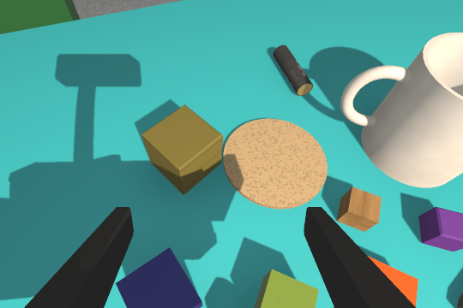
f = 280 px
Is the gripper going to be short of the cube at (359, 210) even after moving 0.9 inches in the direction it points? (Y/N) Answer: Y
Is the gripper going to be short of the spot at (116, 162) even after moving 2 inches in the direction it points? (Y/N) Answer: Y
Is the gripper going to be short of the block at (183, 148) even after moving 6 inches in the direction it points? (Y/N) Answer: N
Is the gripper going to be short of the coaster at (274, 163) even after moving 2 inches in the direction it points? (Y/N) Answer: Y
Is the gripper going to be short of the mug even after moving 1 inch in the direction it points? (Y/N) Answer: Y
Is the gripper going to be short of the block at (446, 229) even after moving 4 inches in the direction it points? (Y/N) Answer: N
